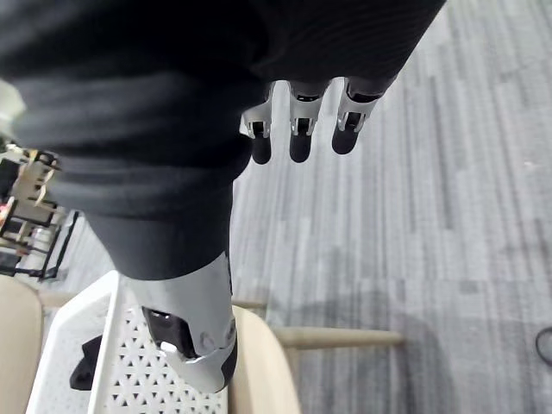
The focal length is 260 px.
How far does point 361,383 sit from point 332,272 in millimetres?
259

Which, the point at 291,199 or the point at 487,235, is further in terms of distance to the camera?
the point at 291,199

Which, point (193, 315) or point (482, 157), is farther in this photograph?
point (482, 157)

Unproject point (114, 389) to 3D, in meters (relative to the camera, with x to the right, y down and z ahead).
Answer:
(-0.117, 0.131, 0.196)

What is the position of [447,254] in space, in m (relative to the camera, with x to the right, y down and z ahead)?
(0.372, 0.079, 0.541)

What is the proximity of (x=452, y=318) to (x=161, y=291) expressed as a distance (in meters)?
0.604

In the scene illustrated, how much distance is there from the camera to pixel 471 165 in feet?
1.857

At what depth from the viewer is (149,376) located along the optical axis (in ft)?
0.710

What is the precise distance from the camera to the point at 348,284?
26.22 inches

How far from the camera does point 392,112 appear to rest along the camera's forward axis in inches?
29.78

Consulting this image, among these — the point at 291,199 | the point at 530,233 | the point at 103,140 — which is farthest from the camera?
the point at 291,199

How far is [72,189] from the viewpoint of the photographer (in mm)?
50

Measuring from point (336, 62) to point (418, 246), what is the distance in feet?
2.026

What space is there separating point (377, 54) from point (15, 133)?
0.085 meters

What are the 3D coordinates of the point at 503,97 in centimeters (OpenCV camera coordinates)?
(51.7, -26.1, 56.4)

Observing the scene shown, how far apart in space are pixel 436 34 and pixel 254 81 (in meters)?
0.972

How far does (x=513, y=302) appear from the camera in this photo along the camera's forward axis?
448 millimetres

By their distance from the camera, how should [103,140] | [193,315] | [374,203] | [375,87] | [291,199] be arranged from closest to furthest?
[103,140], [193,315], [375,87], [374,203], [291,199]

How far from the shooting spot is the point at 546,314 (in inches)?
16.35

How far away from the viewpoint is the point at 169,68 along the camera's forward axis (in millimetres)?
40

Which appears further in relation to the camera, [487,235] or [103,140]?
[487,235]

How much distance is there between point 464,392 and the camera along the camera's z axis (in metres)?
0.451

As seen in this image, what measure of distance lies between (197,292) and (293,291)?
0.744 meters
